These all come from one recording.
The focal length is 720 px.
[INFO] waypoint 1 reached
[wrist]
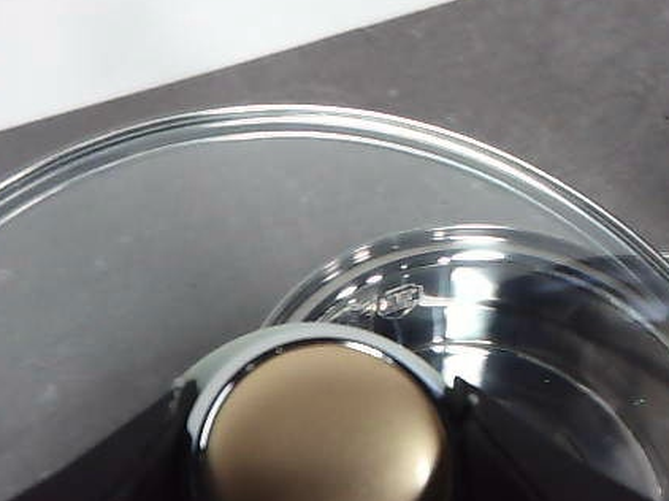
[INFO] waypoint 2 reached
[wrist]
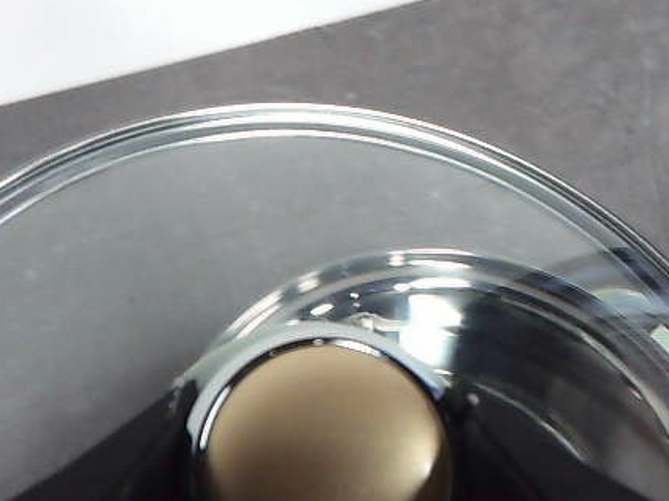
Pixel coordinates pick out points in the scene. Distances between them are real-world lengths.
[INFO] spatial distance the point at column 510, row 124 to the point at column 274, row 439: 62 centimeters
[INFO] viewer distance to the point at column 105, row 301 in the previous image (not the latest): 18 centimeters
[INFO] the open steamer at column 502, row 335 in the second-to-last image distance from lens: 18 centimeters
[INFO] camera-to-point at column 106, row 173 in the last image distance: 19 centimeters
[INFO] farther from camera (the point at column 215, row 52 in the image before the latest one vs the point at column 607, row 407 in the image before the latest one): The point at column 215, row 52 in the image before the latest one
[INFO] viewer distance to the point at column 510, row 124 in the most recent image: 68 centimeters
